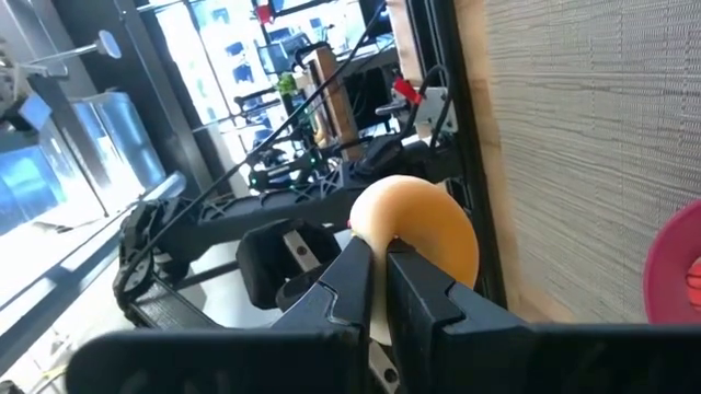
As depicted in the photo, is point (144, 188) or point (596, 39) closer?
point (596, 39)

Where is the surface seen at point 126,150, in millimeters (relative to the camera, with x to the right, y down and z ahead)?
(-2368, -497, 3755)

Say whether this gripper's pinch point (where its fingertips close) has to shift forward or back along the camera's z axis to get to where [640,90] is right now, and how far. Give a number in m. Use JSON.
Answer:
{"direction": "forward", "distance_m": 0.093}

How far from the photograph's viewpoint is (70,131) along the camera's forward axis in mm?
3319

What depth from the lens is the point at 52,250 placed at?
2857 mm

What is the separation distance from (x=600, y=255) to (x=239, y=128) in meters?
4.180

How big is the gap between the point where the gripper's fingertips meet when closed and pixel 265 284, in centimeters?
10.5

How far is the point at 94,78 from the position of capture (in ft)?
12.426

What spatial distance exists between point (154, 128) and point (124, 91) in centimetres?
48.6

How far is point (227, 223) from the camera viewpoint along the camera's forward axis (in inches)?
15.93

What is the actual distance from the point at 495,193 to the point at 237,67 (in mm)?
4064

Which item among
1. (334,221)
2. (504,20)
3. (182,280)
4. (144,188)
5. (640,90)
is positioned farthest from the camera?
(144,188)

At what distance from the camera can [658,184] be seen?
21.1 cm

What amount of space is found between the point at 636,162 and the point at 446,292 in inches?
8.77

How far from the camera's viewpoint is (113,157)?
3690 mm

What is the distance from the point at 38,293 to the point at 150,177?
5.919 ft

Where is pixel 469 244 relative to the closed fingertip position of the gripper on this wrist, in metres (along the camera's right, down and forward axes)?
(0.026, -0.004, 0.000)

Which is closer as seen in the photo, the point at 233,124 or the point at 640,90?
the point at 640,90

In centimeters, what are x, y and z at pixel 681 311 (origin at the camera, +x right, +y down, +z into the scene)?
(19.6, 6.7, 20.9)

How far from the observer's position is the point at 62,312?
246.7 cm

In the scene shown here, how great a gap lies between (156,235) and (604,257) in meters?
0.424

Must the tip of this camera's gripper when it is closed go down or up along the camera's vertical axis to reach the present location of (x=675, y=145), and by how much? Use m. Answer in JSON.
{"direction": "up", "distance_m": 0.047}

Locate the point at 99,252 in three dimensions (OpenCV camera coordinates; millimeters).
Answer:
(-2016, 442, 2843)

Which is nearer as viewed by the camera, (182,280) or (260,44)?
(182,280)

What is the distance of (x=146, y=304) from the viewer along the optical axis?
33.4cm

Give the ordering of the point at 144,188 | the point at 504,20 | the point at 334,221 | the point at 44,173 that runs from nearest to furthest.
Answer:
the point at 504,20, the point at 334,221, the point at 44,173, the point at 144,188

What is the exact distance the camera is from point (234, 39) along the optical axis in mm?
3852
